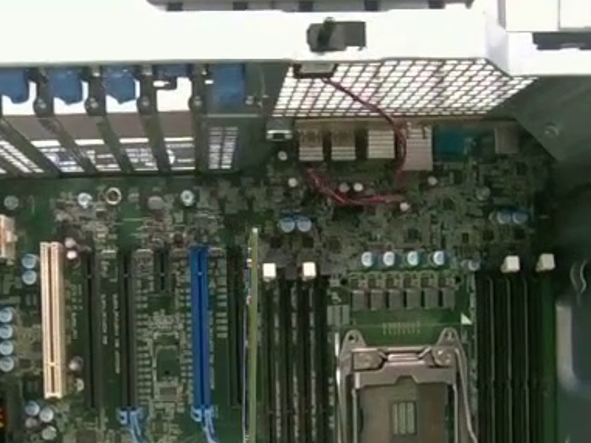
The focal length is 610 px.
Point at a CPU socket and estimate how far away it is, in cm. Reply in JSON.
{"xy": [404, 414], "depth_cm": 34.9}
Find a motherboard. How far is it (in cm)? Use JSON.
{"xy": [394, 369], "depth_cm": 34.4}
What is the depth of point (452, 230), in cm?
35.1
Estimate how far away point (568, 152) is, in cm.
29.3
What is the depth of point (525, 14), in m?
0.370
